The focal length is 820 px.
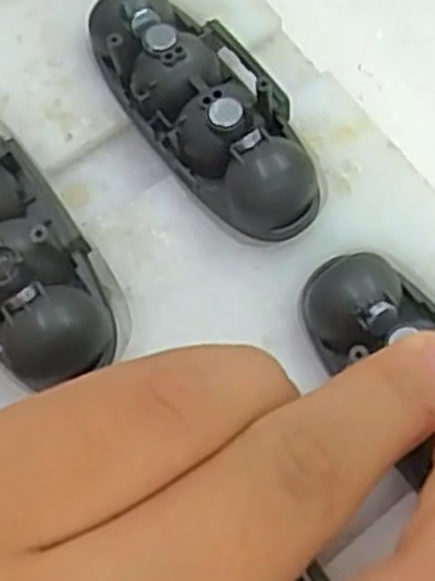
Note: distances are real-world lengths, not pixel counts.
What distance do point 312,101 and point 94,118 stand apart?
4.5cm

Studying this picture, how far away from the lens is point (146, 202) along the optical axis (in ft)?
0.53

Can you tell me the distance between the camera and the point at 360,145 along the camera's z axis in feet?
0.53

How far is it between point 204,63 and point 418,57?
59mm

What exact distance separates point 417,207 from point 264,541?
0.08 meters

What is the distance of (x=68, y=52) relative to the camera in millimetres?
171

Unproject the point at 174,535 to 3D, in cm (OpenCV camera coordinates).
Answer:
(-0.4, 2.6, 9.4)

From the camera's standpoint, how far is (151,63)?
15.6cm

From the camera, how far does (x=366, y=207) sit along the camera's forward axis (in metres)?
0.16

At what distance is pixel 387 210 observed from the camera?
0.520ft

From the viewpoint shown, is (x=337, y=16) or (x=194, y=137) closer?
(x=194, y=137)

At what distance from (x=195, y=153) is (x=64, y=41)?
1.67 inches

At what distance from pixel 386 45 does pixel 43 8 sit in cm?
8.0

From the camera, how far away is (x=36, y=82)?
17.0 centimetres

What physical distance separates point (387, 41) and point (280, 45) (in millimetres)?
33

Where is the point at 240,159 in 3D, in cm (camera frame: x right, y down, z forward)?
(0.4, -2.4, 14.7)

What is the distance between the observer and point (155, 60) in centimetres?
15.5

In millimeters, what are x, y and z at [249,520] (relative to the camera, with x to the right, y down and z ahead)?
(4, 25, 96)

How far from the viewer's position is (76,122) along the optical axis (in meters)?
0.17
